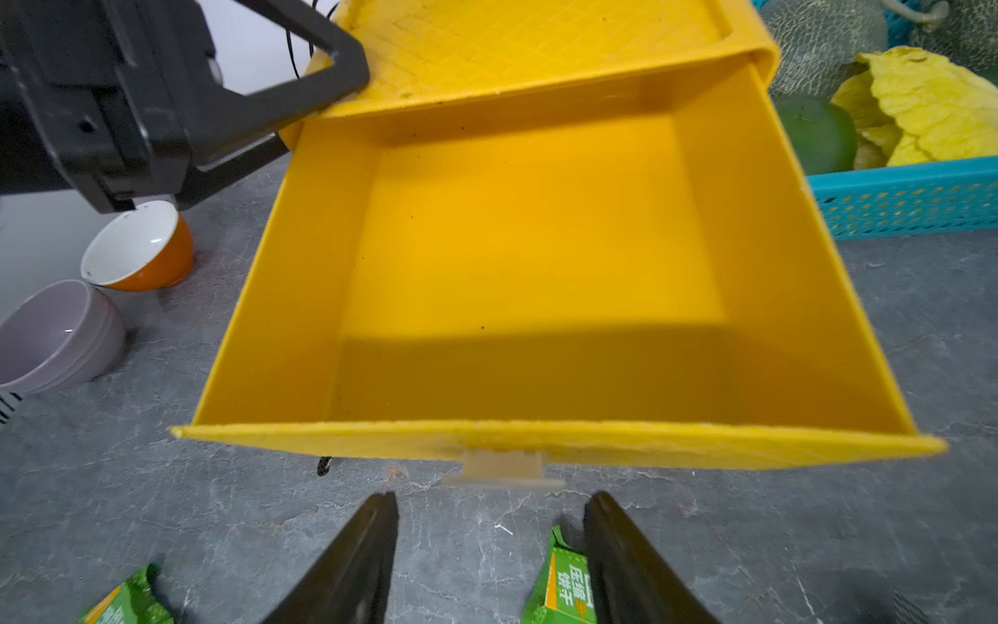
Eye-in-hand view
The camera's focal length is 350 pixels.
Measured at the fingertips, my distance to the green foil packet at pixel (559, 603) is 17.7 centimeters.
